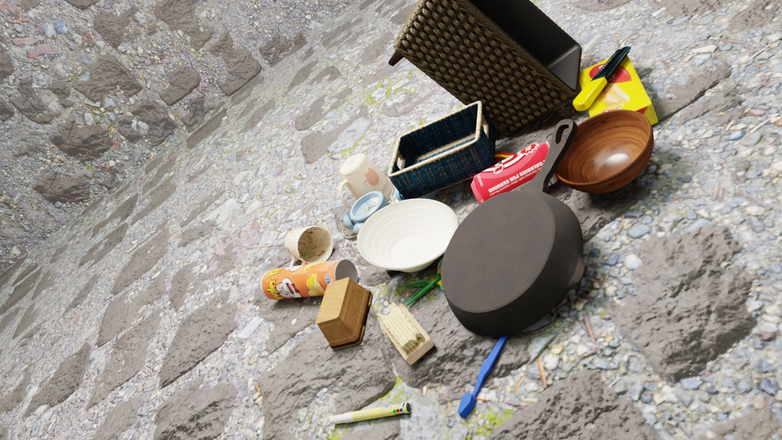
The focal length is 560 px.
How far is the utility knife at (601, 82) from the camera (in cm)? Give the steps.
Edges: (628, 45), (577, 110)
Physical span across the line of sight ≈ 14.4 cm
Span in the image = √((628 - 577)² + (110 - 45)²) = 83 px
Distance = focal length × physical span / span in the image = 560 × 14.4 / 83 = 97.2 cm
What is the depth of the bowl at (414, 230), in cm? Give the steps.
Edges: (357, 234), (453, 234)
Physical span across the line of sight ≈ 16.5 cm
Span in the image = 453 - 357 = 96 px
Distance = focal length × physical span / span in the image = 560 × 16.5 / 96 = 96.2 cm
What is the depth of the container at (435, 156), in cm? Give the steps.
Edges: (389, 177), (495, 129)
Physical span across the line of sight ≈ 21.8 cm
Span in the image = √((495 - 389)² + (177 - 129)²) = 116 px
Distance = focal length × physical span / span in the image = 560 × 21.8 / 116 = 105.2 cm
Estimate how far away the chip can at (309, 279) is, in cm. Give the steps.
Edges: (261, 288), (357, 273)
Physical span across the line of sight ≈ 19.0 cm
Span in the image = √((357 - 261)² + (288 - 273)²) = 97 px
Distance = focal length × physical span / span in the image = 560 × 19.0 / 97 = 109.7 cm
